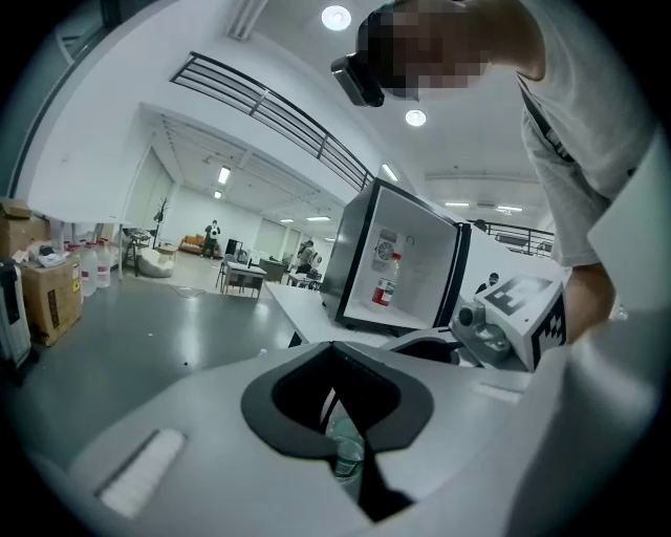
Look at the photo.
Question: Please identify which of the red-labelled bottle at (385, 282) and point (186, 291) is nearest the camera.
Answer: The red-labelled bottle at (385, 282)

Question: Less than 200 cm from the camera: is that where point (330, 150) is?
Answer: Nope

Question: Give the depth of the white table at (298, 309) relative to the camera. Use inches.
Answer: 20.3 in

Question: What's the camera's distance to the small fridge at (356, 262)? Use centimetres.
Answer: 44.0 cm

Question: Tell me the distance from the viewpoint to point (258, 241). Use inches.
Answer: 256.8 in

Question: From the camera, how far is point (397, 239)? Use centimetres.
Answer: 70.5 cm

